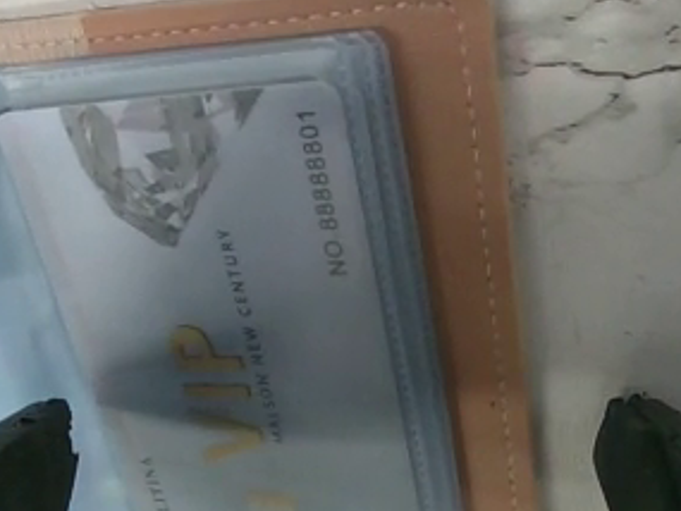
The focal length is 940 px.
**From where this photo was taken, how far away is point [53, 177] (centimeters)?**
roughly 14.3 cm

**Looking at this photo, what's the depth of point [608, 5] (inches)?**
roughly 4.8 in

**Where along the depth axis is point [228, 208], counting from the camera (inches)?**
roughly 5.4 in

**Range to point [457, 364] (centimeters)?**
roughly 14.7 cm

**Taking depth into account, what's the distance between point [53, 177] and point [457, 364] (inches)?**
roughly 2.7 in

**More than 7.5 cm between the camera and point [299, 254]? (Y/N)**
Y

